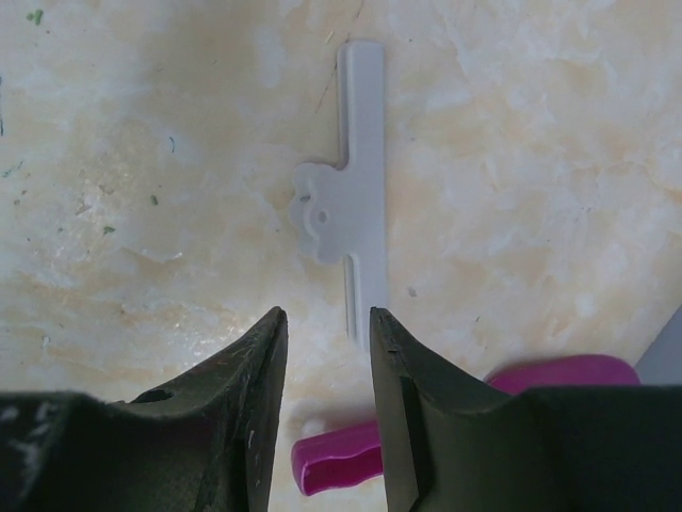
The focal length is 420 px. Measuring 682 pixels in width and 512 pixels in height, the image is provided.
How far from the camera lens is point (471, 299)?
0.776 ft

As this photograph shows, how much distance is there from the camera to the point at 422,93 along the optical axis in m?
0.202

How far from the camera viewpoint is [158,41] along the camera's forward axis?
17.3 cm

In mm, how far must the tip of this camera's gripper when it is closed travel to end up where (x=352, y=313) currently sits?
74

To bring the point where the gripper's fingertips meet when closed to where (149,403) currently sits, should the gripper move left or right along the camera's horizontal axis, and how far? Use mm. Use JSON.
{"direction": "left", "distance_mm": 29}

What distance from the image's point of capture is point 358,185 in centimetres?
19.8

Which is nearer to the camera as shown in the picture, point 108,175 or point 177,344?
point 108,175

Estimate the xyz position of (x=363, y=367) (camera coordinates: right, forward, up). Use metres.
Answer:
(0.013, 0.231, -0.060)

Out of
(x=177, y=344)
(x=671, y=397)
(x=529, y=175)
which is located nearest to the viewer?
(x=671, y=397)

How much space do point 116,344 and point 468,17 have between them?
9.07 inches

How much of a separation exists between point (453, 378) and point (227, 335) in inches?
5.86

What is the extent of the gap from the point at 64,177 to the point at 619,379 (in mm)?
324

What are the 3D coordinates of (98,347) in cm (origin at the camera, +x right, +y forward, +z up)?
(-11.6, 19.7, -4.2)

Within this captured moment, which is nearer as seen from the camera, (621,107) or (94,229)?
(94,229)

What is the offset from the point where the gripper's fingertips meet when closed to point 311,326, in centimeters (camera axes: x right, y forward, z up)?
(-1.2, 7.0, -1.5)

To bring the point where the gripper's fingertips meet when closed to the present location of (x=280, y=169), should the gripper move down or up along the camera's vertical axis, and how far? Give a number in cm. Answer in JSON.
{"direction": "up", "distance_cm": 6.3}

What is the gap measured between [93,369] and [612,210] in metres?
0.294

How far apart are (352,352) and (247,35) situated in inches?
6.38

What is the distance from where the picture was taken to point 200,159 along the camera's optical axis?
0.616 ft

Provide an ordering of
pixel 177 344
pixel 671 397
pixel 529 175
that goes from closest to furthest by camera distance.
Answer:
pixel 671 397, pixel 177 344, pixel 529 175

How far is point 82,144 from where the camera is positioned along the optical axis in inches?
6.93

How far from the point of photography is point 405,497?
82 millimetres

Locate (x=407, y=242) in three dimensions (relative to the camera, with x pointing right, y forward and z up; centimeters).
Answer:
(3.5, 22.0, 0.9)

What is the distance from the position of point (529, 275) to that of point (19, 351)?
264 mm

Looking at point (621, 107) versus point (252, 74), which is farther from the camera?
point (621, 107)

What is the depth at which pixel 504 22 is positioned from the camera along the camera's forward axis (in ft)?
0.666

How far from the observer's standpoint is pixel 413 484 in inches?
2.85
